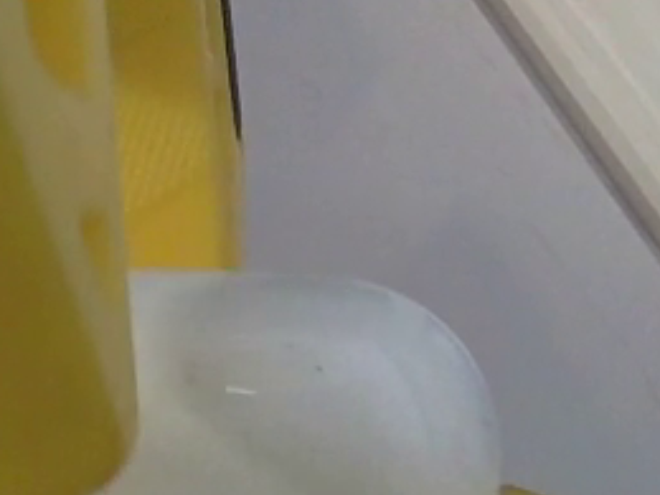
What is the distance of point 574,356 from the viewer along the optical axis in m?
0.49

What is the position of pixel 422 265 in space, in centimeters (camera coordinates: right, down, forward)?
(4.3, 0.8, 48.1)

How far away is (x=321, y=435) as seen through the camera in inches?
2.87

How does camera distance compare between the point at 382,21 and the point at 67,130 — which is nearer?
the point at 67,130

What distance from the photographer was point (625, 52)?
23.48 inches

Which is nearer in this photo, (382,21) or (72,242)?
(72,242)

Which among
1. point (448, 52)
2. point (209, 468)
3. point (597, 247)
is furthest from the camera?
point (448, 52)

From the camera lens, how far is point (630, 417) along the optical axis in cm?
48.5

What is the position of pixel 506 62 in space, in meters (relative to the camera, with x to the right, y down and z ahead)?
(0.106, -0.113, 0.612)

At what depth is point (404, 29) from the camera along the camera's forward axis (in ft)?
1.93

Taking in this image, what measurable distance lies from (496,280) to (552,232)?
5.9 centimetres

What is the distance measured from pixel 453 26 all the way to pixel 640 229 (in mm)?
162

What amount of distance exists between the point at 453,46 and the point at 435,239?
0.16m

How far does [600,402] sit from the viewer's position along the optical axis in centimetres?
48.1

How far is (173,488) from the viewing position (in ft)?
0.24

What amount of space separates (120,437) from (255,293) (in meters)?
0.02

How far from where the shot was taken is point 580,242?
0.54 m

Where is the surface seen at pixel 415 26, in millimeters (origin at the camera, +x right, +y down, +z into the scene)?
(50, -132, 593)

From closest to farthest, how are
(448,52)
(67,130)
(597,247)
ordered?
(67,130) < (597,247) < (448,52)

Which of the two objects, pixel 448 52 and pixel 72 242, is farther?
pixel 448 52

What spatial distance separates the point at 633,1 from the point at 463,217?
18.2cm

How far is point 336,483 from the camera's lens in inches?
2.86

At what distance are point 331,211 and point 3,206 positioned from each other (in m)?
0.43
